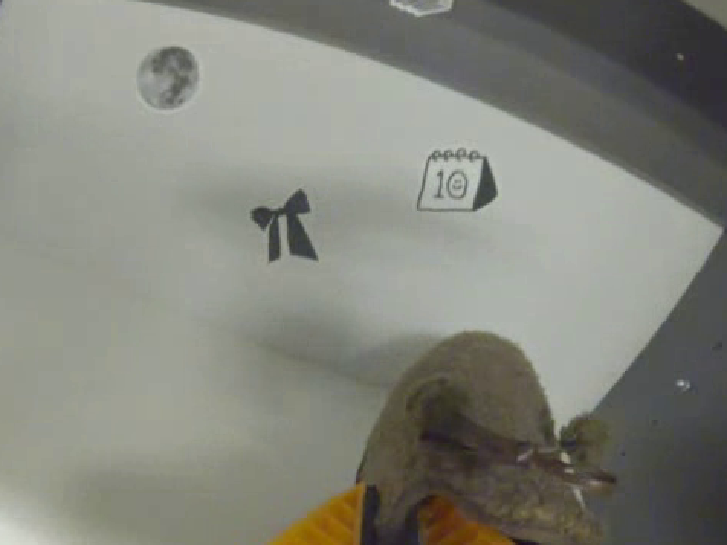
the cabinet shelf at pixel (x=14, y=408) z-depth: 179 mm
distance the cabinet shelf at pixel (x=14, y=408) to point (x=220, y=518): 114 mm
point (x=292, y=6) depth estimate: 214 mm
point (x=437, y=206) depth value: 252 mm
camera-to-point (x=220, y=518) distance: 177 mm
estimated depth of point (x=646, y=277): 253 mm
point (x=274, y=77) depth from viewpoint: 230 mm
